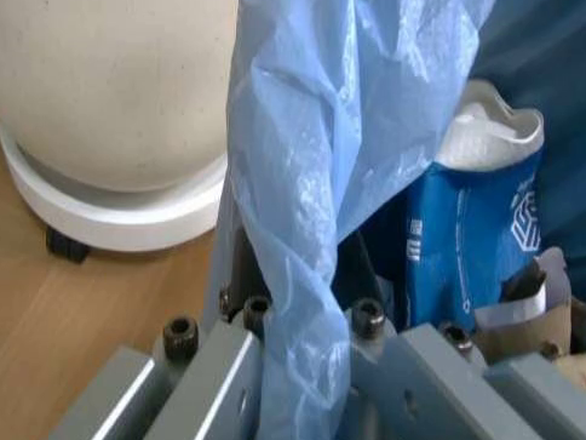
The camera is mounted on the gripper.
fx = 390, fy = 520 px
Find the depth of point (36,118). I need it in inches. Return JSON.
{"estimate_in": 14.3}
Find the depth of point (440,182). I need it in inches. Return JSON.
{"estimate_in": 7.0}
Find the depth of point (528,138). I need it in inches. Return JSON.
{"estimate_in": 7.1}
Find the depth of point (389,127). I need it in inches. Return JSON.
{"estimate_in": 4.8}
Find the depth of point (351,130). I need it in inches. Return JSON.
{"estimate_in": 4.2}
